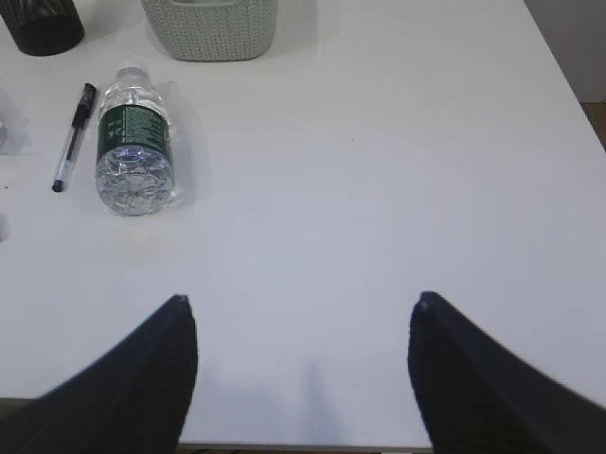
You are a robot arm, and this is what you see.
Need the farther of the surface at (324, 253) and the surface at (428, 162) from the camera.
the surface at (428, 162)
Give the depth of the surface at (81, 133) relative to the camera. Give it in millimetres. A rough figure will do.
about 475 mm
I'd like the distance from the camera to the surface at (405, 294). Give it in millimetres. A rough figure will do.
about 363 mm
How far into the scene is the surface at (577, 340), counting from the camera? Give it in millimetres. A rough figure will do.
about 339 mm
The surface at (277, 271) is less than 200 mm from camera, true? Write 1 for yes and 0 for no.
0
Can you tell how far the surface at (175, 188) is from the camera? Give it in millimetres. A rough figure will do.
about 431 mm
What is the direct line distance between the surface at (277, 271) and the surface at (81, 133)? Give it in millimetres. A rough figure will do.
about 260 mm
